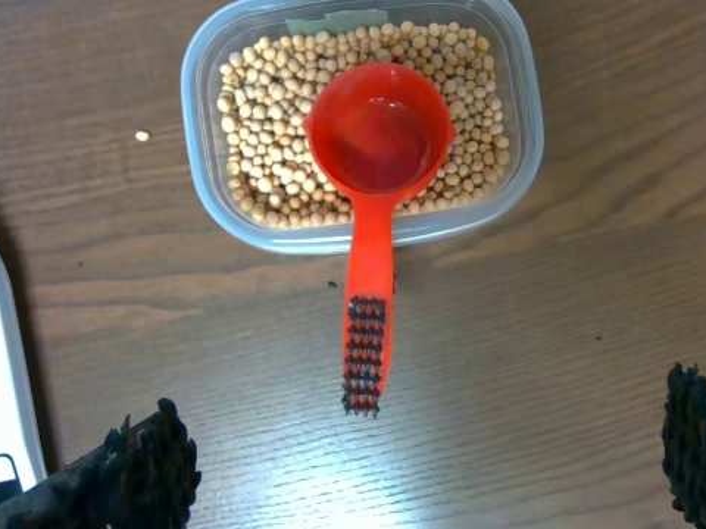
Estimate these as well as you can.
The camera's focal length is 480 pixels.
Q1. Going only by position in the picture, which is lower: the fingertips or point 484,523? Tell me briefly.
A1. In the picture, point 484,523 appears lower than the fingertips.

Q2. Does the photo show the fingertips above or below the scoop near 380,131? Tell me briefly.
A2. In the photo, the fingertips are below the scoop near 380,131.

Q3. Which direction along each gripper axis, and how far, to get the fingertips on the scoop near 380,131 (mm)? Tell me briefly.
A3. Estimate: 15mm left, 34mm up and 158mm forward.

